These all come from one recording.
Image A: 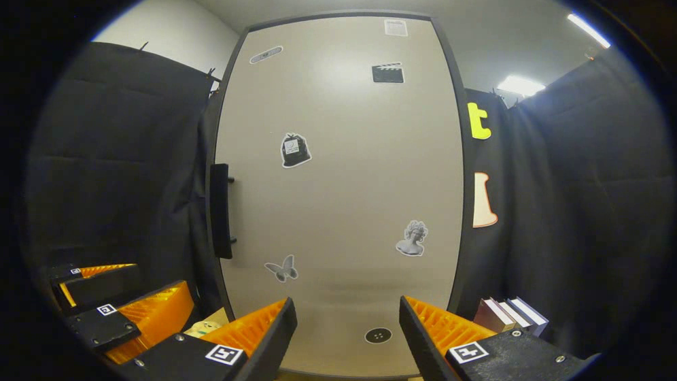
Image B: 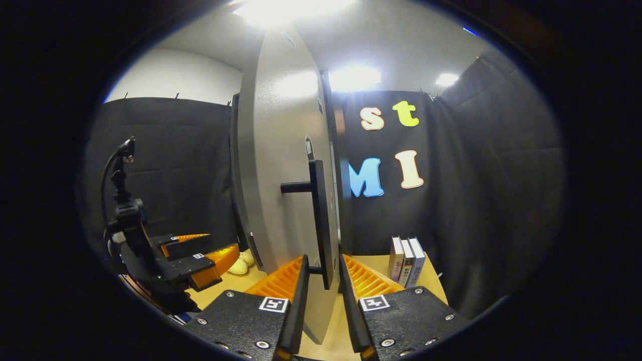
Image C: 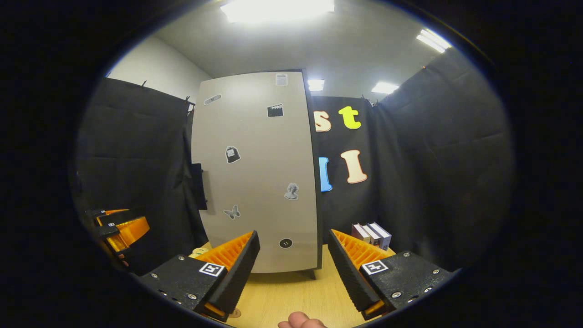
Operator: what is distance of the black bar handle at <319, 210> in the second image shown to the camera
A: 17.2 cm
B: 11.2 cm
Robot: B
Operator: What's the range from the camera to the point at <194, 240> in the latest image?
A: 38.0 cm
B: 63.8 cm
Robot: B
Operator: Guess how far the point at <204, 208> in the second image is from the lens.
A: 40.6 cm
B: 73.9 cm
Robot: B
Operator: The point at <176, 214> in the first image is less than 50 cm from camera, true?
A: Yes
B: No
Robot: B
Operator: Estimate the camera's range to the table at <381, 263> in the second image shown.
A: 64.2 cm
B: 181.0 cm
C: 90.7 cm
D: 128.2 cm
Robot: A
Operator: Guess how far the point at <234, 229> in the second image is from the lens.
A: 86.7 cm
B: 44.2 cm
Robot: A
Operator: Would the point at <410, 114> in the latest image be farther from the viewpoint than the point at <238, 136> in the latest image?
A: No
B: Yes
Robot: B
